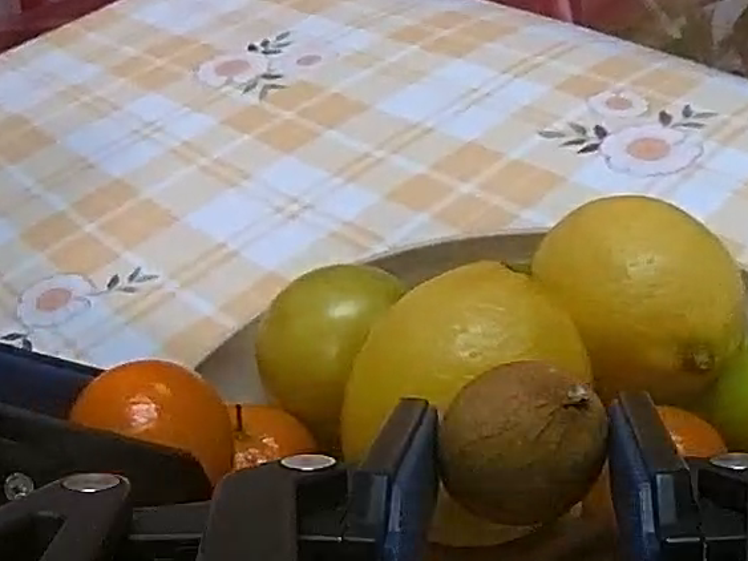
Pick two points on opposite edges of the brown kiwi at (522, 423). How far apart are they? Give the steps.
Physical span ≈ 2.4 cm
Opposite edges: (522, 362), (522, 528)
Span in the image = 528 - 362 = 166 px
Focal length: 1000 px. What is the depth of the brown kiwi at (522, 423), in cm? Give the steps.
Distance = focal length * physical span / span in the image = 1000 * 2.4 / 166 = 14.5 cm
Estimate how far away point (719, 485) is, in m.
0.104
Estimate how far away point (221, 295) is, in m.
0.323
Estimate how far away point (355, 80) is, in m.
0.452
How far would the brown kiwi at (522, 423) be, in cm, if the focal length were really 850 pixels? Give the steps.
Distance = focal length * physical span / span in the image = 850 * 2.4 / 166 = 12.3 cm
